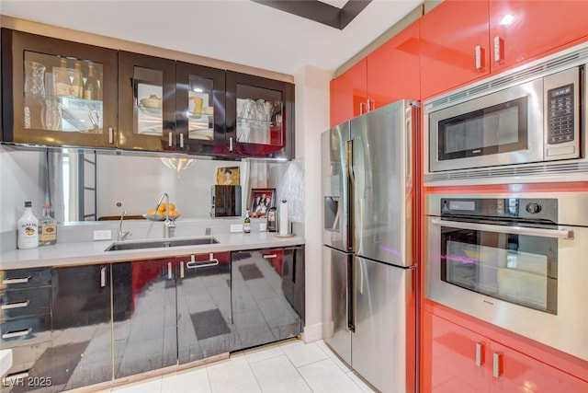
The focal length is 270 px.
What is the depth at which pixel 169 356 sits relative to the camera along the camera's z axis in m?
1.91

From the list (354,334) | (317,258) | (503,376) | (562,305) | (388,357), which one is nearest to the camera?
(562,305)

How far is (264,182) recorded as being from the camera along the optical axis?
296 cm

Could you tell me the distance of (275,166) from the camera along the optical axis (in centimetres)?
292

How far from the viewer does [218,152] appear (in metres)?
2.30

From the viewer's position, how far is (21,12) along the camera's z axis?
170 cm

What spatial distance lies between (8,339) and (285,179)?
2220 millimetres

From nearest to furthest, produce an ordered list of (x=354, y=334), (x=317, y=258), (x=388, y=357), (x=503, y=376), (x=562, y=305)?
(x=562, y=305) < (x=503, y=376) < (x=388, y=357) < (x=354, y=334) < (x=317, y=258)

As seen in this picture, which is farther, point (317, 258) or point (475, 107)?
point (317, 258)

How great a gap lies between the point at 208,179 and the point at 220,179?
0.12 metres

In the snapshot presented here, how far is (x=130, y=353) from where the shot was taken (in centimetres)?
180

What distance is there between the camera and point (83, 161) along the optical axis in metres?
2.25

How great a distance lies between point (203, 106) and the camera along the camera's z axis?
7.38 feet

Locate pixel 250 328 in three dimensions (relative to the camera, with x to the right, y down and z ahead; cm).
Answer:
(-35, 107, 216)

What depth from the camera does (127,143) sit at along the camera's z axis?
200 cm

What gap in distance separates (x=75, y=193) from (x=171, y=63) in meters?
1.34

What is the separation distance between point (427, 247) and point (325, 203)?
96 centimetres

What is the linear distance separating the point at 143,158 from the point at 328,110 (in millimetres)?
1770

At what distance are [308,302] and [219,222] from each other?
1144 millimetres

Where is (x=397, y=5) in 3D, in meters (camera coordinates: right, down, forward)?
(0.62, -1.15, 1.61)

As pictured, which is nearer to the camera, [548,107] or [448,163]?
[548,107]

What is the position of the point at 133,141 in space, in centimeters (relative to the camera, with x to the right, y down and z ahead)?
(-121, -42, 201)

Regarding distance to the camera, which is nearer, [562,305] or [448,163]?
[562,305]
